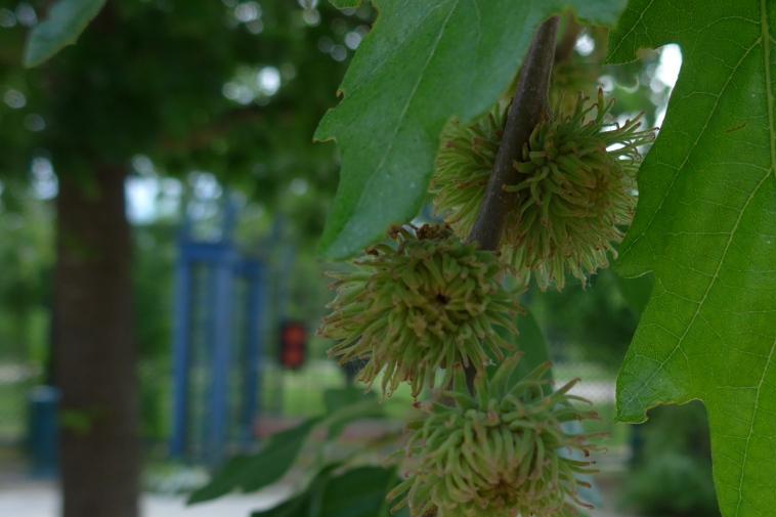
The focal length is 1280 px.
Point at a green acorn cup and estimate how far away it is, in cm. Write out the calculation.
Position in the image: (551, 187)
Opposite edges: (431, 187), (635, 185)
Size in pixels = √((635 − 431)² + (187 − 185)²) = 204 px
True size ≈ 3.1 cm
Distance from the camera = focal length × true size ÷ size in pixels = 1280 × 3.1 ÷ 204 = 19.5 cm
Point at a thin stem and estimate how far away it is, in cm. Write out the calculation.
Position in the image: (516, 134)
Opposite edges: (482, 248), (554, 16)
Size in pixels = √((554 − 482)² + (248 − 16)²) = 243 px
True size ≈ 3.4 cm
Distance from the camera = focal length × true size ÷ size in pixels = 1280 × 3.4 ÷ 243 = 17.9 cm
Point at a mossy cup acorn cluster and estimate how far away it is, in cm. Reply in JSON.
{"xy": [473, 321], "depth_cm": 18.0}
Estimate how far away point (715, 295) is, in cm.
16.8
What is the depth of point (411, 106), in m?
0.146
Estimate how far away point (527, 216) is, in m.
0.187
